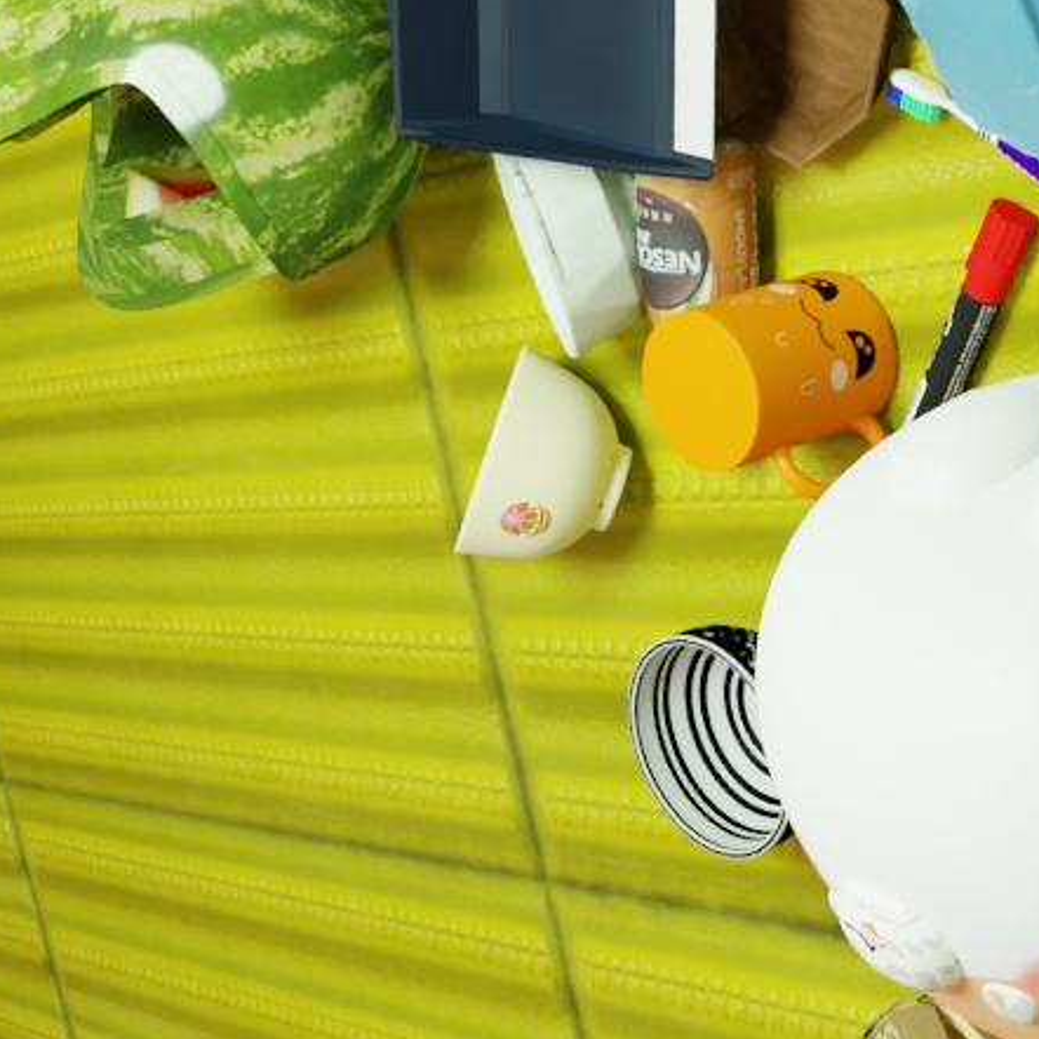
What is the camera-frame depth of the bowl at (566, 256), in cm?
110.9
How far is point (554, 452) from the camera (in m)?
1.137
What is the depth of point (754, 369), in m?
0.981
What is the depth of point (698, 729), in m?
1.089
